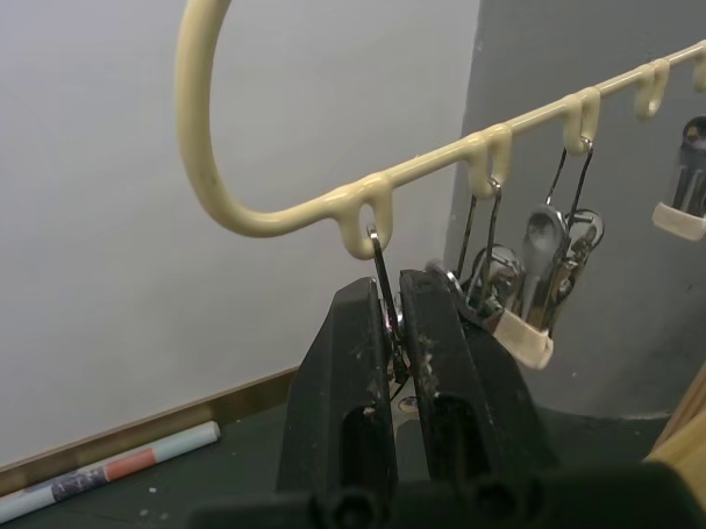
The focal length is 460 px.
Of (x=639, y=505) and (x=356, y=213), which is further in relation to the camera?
(x=356, y=213)

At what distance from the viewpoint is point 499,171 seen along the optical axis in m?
0.14

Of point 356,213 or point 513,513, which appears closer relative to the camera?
point 513,513

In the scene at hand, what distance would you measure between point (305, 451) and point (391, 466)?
0.01 meters

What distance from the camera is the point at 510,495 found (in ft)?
0.16

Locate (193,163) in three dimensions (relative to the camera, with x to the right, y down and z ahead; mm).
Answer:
(-33, -21, 95)

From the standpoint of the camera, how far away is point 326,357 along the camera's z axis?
3.05 inches

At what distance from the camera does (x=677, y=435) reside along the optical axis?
323mm

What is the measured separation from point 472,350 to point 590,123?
0.15m

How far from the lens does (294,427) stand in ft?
0.23

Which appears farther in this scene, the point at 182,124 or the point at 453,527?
the point at 182,124

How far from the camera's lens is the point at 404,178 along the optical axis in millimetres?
114

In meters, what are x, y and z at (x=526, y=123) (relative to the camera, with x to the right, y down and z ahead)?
(0.056, -0.045, 0.147)

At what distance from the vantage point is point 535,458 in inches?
2.44

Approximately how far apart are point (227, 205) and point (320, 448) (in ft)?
0.19

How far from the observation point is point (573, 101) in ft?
0.53

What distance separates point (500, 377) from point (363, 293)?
0.04m

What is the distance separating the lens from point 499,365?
73 millimetres

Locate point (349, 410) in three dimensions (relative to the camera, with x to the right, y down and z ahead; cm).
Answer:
(0.0, 2.1, 6.6)
